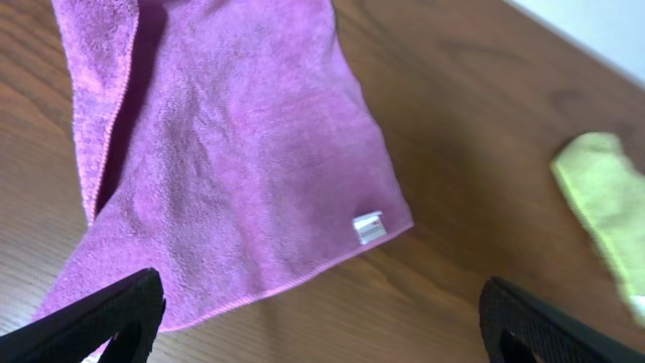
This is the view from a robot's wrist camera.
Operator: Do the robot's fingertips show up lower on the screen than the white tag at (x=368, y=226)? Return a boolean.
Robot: True.
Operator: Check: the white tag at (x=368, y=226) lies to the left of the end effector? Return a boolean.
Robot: false
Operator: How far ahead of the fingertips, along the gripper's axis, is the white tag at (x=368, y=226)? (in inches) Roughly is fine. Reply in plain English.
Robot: Still 6 in.
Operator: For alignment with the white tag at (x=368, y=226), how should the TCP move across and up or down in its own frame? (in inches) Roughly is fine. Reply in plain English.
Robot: It's 2 in to the right and 3 in down in the gripper's frame.
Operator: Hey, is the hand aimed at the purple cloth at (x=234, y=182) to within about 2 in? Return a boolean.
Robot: false
